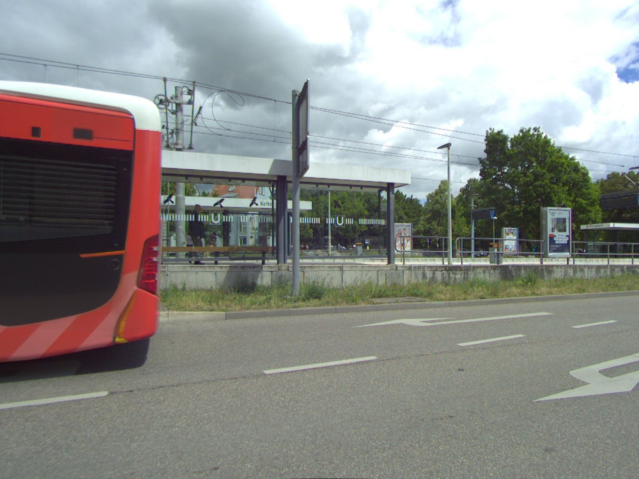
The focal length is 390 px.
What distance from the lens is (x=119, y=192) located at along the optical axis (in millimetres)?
4298

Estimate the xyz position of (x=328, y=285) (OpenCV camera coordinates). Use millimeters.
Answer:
(252, 1264, 11248)

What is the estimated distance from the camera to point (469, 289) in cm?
1054

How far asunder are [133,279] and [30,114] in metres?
1.85

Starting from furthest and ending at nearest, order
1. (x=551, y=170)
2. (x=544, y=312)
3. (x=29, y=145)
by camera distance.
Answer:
(x=551, y=170) > (x=544, y=312) > (x=29, y=145)

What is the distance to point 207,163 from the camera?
1017 centimetres

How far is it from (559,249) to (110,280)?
1589 cm

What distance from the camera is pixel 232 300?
27.6ft

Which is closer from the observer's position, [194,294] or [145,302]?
[145,302]

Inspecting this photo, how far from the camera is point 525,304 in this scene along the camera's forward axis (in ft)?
30.8

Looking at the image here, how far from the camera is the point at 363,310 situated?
8.36 metres

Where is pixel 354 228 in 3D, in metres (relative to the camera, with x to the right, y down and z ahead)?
(4.40, -1.25, 48.31)

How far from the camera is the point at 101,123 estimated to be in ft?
14.0

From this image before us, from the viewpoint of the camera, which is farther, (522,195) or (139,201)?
(522,195)

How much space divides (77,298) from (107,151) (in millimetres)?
1507

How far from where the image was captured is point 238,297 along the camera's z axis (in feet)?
29.4

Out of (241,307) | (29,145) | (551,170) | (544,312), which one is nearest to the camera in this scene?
(29,145)

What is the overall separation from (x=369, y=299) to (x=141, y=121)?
235 inches

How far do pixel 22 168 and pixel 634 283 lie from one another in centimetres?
1684

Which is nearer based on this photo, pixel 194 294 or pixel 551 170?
pixel 194 294

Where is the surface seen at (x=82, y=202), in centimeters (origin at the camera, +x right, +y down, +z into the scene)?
(-251, -37, 424)

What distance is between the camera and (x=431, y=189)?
76.0 metres

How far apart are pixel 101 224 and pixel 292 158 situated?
5.71 m
